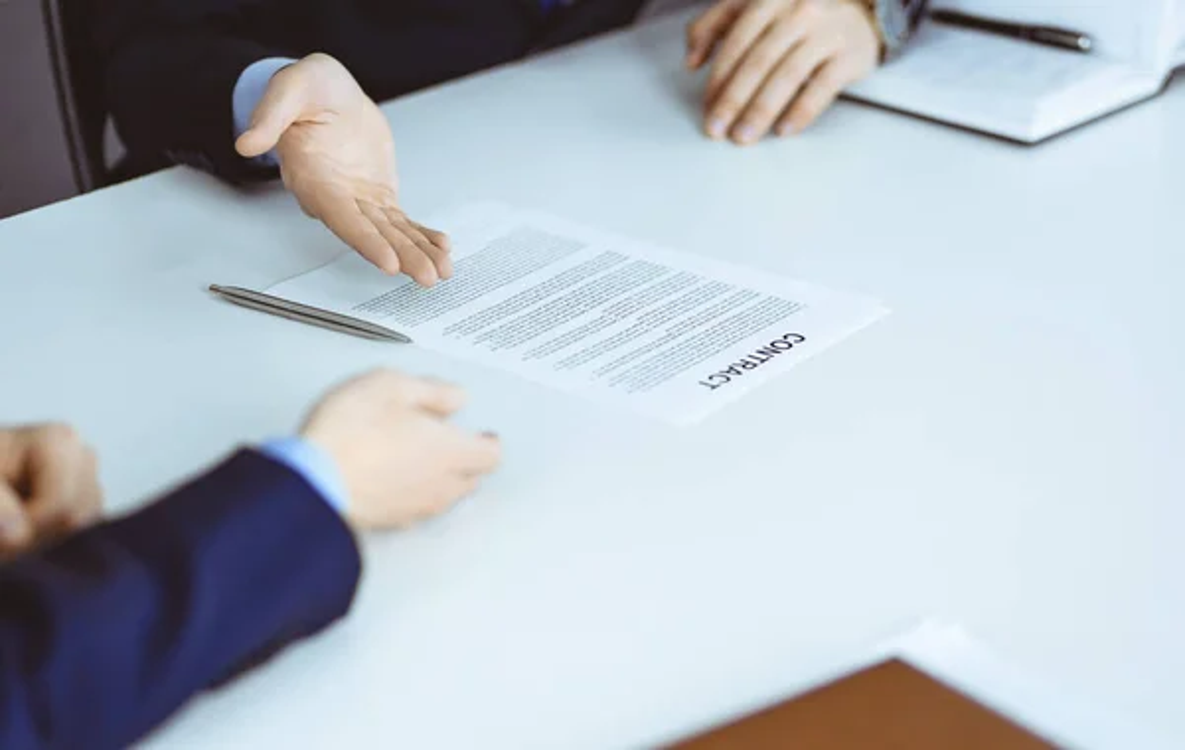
<question>Please estimate the real-world length of the notebook page at <1002, 83>, taking its longest visible dimension.</question>
<answer>0.22 m</answer>
<question>The silver pen on desk at <307, 314>, length end to end?</question>
<answer>0.13 m</answer>
<question>Judging by the image, how wide do you think the silver pen on desk at <307, 314> is?</question>
<answer>0.01 m</answer>
<question>The black pen on notebook at <1018, 30>: how wide?</question>
<answer>0.01 m</answer>
<question>Tell me the distance between the notebook page at <1002, 83> and the contract document at <591, 310>.</question>
<answer>0.44 m</answer>
